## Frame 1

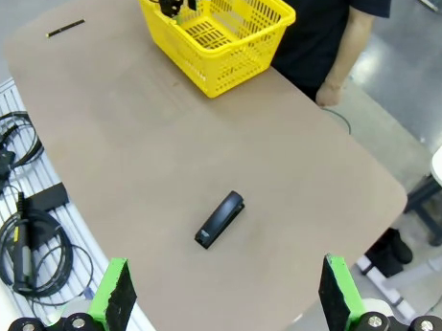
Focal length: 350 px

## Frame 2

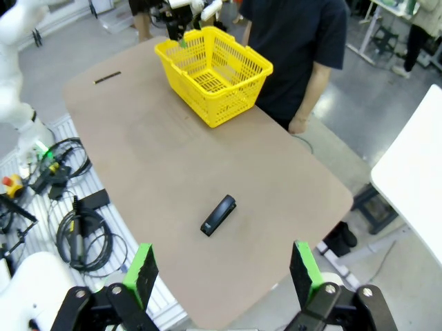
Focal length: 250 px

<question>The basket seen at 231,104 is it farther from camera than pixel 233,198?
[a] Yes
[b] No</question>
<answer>[a] Yes</answer>
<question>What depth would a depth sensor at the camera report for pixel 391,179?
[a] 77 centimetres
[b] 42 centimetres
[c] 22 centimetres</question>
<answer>[a] 77 centimetres</answer>
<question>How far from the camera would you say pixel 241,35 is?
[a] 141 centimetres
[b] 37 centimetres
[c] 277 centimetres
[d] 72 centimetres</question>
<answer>[c] 277 centimetres</answer>
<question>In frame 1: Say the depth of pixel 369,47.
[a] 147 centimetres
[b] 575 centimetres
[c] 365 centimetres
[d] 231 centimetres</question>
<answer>[d] 231 centimetres</answer>
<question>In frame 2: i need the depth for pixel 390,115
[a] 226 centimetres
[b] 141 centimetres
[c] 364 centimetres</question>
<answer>[a] 226 centimetres</answer>
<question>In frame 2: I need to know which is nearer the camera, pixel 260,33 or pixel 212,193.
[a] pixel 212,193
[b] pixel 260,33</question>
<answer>[a] pixel 212,193</answer>
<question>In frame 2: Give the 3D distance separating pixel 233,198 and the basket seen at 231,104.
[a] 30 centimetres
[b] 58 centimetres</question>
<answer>[a] 30 centimetres</answer>
